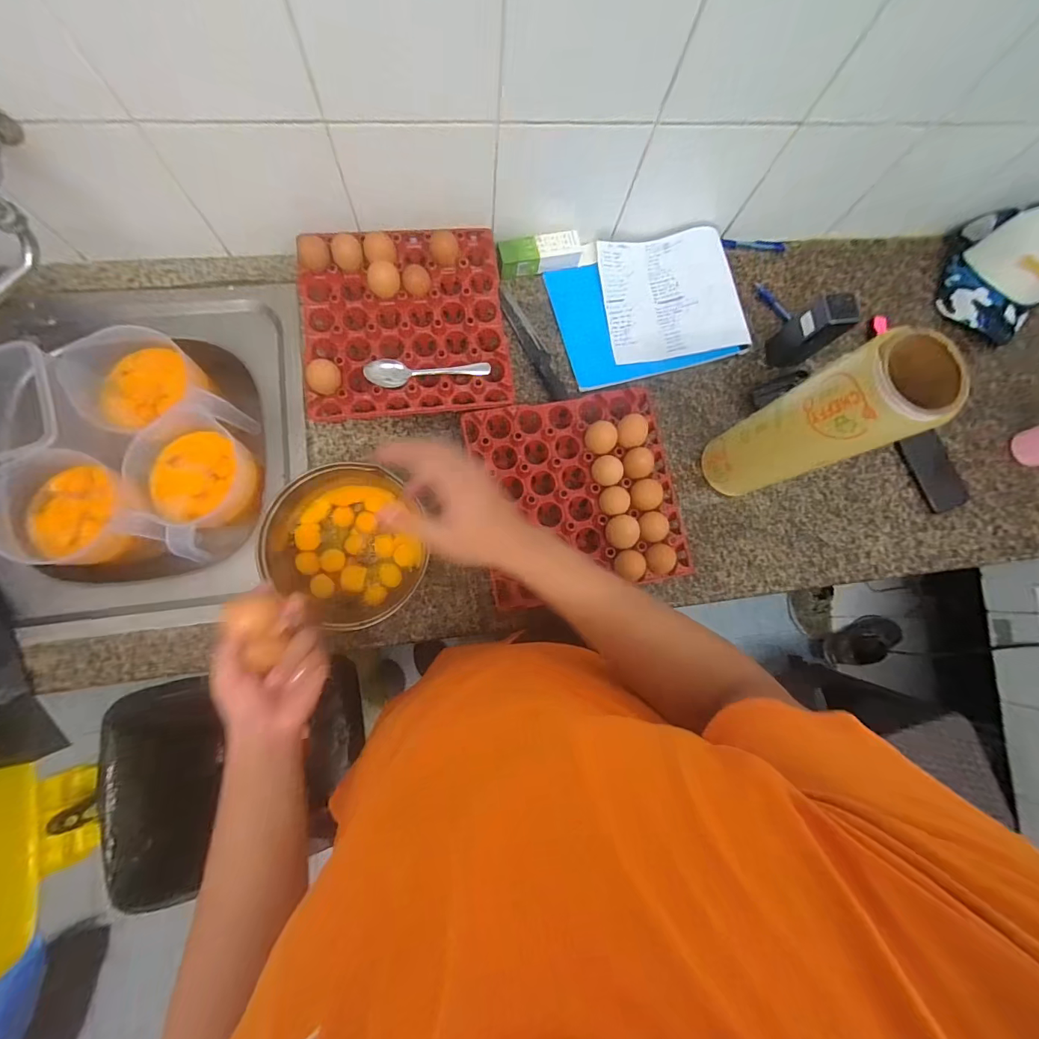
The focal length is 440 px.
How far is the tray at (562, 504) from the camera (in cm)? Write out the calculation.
Edge pixels: (490, 408), (530, 609)
Real size across the line of sight ≈ 30.0 cm
Apparent size = √((530 − 490)² + (609 − 408)²) = 205 px
Depth = focal length × real size / apparent size = 440 × 30.0 / 205 = 64.4 cm
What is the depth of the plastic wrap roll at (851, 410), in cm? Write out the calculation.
Edge pixels: (701, 454), (964, 361)
Real size across the line of sight ≈ 35.1 cm
Apparent size = √((964 − 701)² + (454 − 361)²) = 279 px
Depth = focal length × real size / apparent size = 440 × 35.1 / 279 = 55.4 cm
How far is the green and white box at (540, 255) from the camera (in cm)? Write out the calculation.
Edge pixels: (498, 260), (584, 247)
Real size across the line of sight ≈ 14.0 cm
Apparent size = √((584 − 498)² + (260 − 247)²) = 87 px
Depth = focal length × real size / apparent size = 440 × 14.0 / 87 = 70.8 cm
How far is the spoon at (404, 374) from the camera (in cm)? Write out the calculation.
Edge pixels: (363, 374), (490, 374)
Real size across the line of sight ≈ 17.9 cm
Apparent size = 490 − 363 = 127 px
Depth = focal length × real size / apparent size = 440 × 17.9 / 127 = 62.0 cm
